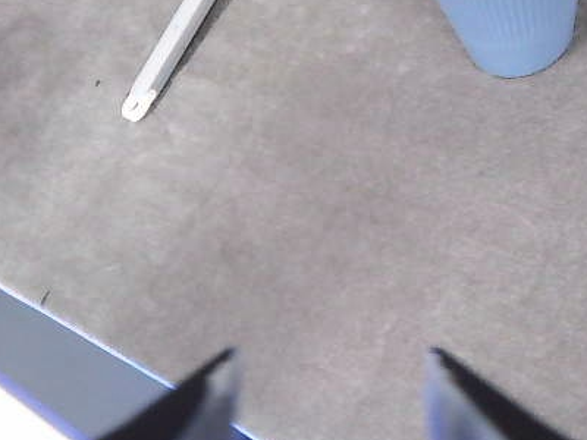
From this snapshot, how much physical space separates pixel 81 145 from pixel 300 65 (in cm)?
16.7

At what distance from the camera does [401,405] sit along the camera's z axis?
310 millimetres

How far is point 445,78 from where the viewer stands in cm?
36.8

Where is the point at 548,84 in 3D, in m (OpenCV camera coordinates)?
(0.132, -0.071, 0.340)

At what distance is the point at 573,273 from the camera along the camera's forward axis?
299mm

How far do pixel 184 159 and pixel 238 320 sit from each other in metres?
0.119

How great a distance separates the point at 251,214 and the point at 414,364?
13.3 cm

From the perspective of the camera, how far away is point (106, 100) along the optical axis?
1.568ft

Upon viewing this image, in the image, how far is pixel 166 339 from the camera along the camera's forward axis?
381mm

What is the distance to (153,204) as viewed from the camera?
42.3 cm

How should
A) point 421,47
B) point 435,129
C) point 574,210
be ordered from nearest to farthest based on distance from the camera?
point 574,210 < point 435,129 < point 421,47

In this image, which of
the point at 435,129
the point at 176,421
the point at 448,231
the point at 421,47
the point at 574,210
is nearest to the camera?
the point at 176,421

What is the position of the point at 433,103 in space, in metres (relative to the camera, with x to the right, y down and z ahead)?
(0.078, -0.065, 0.365)

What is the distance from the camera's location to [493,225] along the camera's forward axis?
1.062 feet

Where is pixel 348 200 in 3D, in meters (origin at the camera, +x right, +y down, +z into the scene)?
(0.030, -0.011, 0.365)

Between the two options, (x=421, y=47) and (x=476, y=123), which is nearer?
(x=476, y=123)

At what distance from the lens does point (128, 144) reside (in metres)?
0.453

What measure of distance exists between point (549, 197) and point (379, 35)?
148 mm

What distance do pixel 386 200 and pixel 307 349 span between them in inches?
3.55

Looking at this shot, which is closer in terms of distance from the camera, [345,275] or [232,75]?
[345,275]

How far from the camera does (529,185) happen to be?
1.063 feet

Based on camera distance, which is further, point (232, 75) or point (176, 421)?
point (232, 75)

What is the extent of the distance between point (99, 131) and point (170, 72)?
6.4 centimetres
